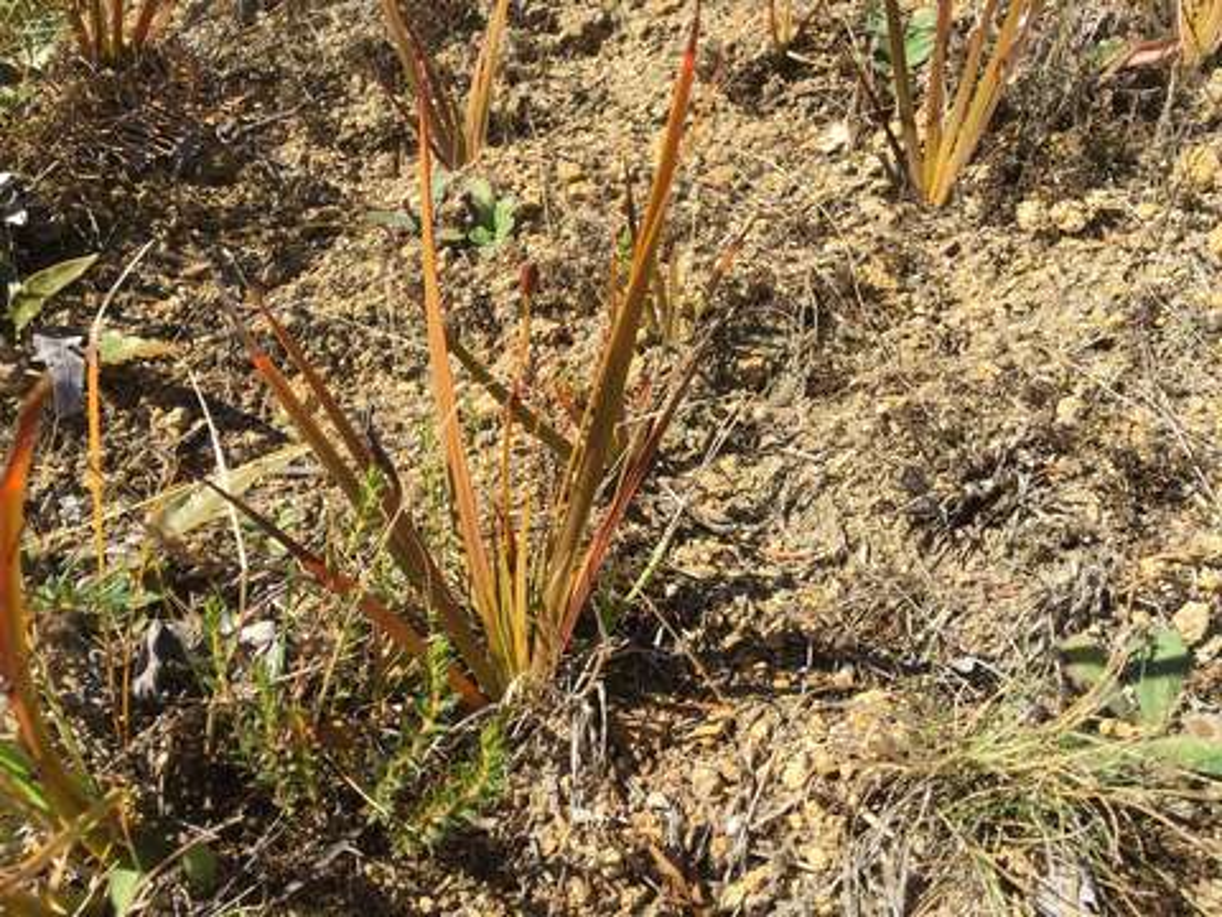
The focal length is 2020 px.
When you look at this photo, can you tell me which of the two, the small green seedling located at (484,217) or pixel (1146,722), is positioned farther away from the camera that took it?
The small green seedling located at (484,217).
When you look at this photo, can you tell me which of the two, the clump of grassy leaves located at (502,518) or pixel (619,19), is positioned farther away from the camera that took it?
Pixel (619,19).
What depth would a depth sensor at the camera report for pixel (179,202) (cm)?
154 centimeters.
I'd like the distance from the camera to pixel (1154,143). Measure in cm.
145 centimeters.
